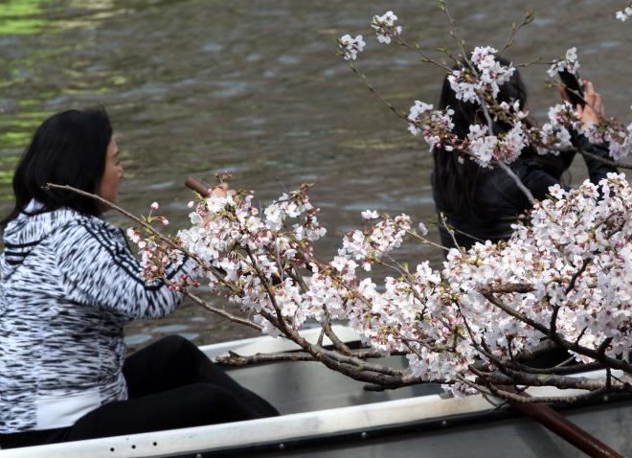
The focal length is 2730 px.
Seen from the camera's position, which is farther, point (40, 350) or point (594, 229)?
point (40, 350)

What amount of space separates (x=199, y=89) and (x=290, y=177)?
7233mm

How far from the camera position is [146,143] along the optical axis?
2522cm

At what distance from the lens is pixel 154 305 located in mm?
10270

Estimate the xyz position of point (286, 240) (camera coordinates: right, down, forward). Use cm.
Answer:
(-9, 4, 824)

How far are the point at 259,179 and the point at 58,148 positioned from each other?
465 inches

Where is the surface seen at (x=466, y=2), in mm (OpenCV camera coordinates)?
(2005, -3010, 36245)

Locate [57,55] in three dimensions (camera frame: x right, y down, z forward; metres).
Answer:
(-3.14, -2.12, 33.25)

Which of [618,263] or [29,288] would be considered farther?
[29,288]

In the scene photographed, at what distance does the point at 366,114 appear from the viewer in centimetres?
2638

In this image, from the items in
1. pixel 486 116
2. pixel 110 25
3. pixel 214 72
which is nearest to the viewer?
pixel 486 116

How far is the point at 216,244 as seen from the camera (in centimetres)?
792

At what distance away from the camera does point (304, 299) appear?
8344 mm

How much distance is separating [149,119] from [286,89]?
2.14 m

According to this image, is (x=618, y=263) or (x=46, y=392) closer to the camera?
(x=618, y=263)

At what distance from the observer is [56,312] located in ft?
34.0

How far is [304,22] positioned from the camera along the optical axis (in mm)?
35449

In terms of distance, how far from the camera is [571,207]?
7425 millimetres

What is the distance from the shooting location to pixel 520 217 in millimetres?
8378

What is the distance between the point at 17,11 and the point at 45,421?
28969 millimetres

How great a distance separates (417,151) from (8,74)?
949 cm

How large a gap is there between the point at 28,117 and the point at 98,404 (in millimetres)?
17252

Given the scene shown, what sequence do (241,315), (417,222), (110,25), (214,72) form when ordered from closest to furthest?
(241,315)
(417,222)
(214,72)
(110,25)
